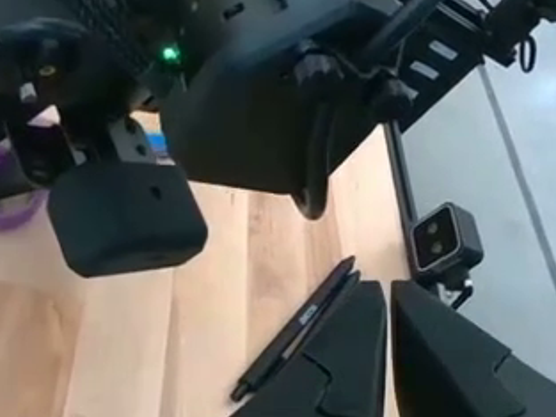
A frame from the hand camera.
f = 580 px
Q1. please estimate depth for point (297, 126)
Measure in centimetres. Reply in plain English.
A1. About 17.5 centimeters from the camera.

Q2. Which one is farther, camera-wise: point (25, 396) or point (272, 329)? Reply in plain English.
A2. My answer is point (272, 329).

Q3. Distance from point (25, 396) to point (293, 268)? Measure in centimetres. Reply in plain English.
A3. About 19.2 centimeters.

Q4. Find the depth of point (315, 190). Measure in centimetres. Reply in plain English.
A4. Roughly 19.4 centimeters from the viewpoint.

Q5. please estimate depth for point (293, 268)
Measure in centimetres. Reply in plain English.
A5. That's 41.5 centimeters.

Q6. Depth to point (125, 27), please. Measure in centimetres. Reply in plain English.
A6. I'd estimate 19.2 centimeters.

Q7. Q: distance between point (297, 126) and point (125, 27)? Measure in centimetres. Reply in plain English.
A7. approx 6.7 centimeters

